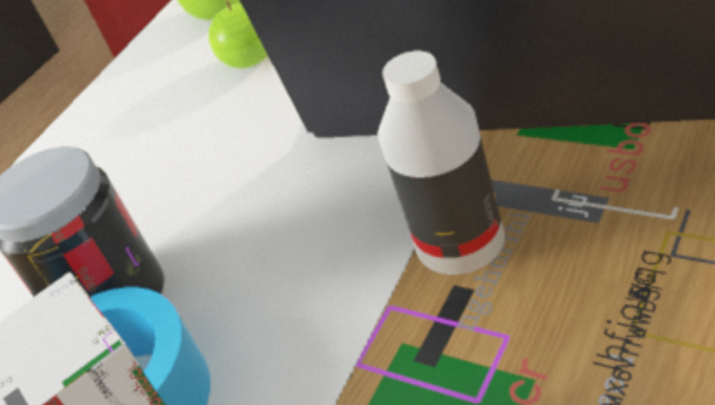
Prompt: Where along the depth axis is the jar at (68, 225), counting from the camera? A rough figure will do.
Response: 55 centimeters, roughly.

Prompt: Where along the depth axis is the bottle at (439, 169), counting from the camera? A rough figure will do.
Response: 52 centimeters, roughly.

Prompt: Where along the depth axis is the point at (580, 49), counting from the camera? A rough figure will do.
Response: 58 centimeters, roughly.

